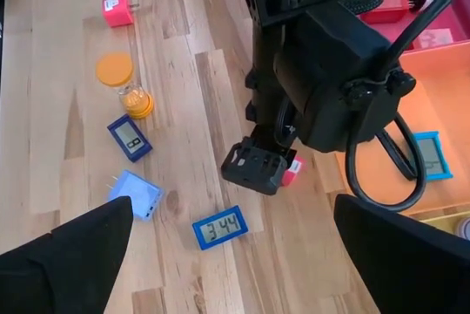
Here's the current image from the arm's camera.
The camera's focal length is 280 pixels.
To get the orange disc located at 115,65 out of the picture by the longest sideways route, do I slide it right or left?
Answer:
right
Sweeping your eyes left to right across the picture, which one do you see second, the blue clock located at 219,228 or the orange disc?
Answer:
the blue clock
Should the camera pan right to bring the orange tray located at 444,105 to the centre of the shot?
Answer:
yes
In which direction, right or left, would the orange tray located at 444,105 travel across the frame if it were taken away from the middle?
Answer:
right
